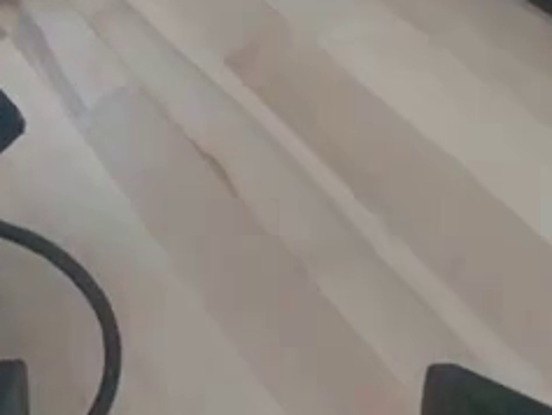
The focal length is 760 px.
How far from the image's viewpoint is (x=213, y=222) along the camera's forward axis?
0.394 m

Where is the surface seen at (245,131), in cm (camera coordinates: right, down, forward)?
(-1.8, -4.2, 42.6)

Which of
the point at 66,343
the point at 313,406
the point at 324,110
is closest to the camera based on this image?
the point at 313,406

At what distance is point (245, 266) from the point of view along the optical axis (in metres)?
0.376

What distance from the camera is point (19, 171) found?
1.440ft

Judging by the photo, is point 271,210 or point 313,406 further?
point 271,210

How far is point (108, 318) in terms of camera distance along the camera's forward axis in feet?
1.205

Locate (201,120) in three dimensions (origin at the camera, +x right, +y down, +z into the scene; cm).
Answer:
(-4.4, -5.0, 43.6)

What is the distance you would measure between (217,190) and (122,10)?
0.567 ft

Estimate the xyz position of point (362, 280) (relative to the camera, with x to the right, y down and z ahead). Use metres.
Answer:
(0.039, 0.035, 0.361)

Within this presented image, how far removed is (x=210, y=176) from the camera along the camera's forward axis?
413 mm

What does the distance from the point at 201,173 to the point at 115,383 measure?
0.417ft

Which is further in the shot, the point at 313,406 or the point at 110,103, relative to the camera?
the point at 110,103

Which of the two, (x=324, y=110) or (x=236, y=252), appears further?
(x=324, y=110)

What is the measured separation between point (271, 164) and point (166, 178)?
5.9 centimetres

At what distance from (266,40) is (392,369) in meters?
0.221

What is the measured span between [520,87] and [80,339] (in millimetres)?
258

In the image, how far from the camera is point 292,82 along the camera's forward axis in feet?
1.448

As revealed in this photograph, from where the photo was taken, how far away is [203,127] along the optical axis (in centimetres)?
43.4

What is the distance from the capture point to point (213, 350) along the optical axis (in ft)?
1.153

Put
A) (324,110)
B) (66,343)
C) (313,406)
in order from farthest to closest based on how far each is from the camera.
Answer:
(324,110)
(66,343)
(313,406)

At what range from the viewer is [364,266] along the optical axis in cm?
36.6

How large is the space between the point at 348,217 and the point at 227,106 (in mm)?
106
